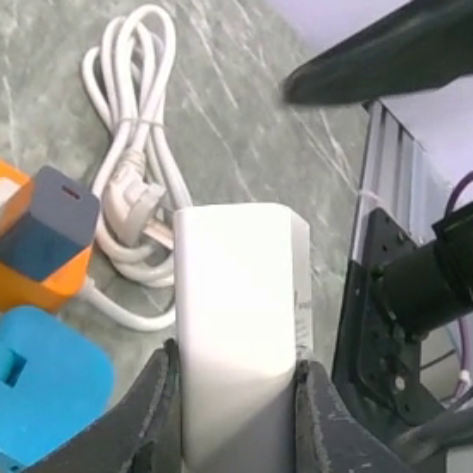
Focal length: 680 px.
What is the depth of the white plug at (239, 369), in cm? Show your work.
Physical size ≈ 2.4 cm
Opposite edges: (181, 369), (296, 369)
Size in the image = 296 - 181 = 115 px
Depth = focal length · physical size / size in the image = 680 · 2.4 / 115 = 14.2 cm
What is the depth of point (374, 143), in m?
0.675
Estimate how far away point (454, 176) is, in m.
0.787
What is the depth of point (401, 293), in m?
0.508
